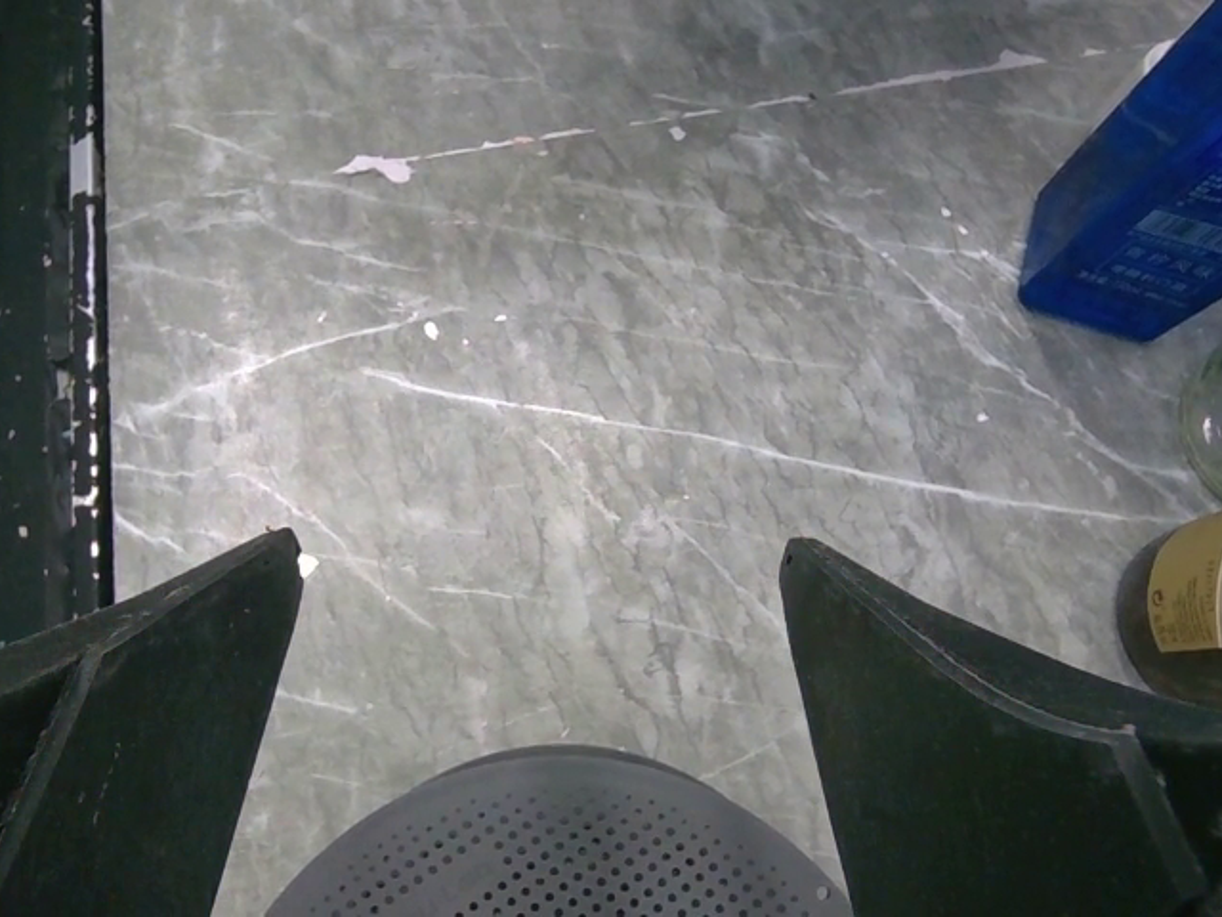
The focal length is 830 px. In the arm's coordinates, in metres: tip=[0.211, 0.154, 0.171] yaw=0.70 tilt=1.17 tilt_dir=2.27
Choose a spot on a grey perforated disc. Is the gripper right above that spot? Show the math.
Grey perforated disc: pixel (560, 830)
Spot straight below the gripper: (554, 637)
Error right in the image ≈ 0.003 m
Error up in the image ≈ -0.057 m
Image right, in the arm's axes = (cos(yaw), sin(yaw)) = (cos(0.70), sin(0.70)) = (0.765, 0.644)
Image up, in the arm's axes = (-sin(yaw), cos(yaw)) = (-0.644, 0.765)
Move = error right × image right + error up × image up = 0.003 × (0.765, 0.644) + (-0.057) × (-0.644, 0.765) = (0.039, -0.042) m
Goal = tip + move = (0.211, 0.154) + (0.039, -0.042) = (0.250, 0.112) m
Distance to move = √(0.039² + (-0.042)²) = 0.057 m
Lined up (within 0.02 m)? 0.057 ≥ 0.02, so no
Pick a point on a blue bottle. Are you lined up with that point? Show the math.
Blue bottle: pixel (1211, 176)
Spot straight below the gripper: (554, 637)
Error right in the image ≈ 0.203 m
Error up in the image ≈ 0.131 m
Image right, in the arm's axes = (cos(yaw), sin(yaw)) = (cos(0.70), sin(0.70)) = (0.765, 0.644)
Image up, in the arm's axes = (-sin(yaw), cos(yaw)) = (-0.644, 0.765)
Move = error right × image right + error up × image up = 0.203 × (0.765, 0.644) + 0.131 × (-0.644, 0.765) = (0.071, 0.231) m
Goal = tip + move = (0.211, 0.154) + (0.071, 0.231) = (0.282, 0.385) m
Distance to move = √(0.071² + 0.231²) = 0.242 m
Lined up (within 0.02 m)? 0.242 ≥ 0.02, so no
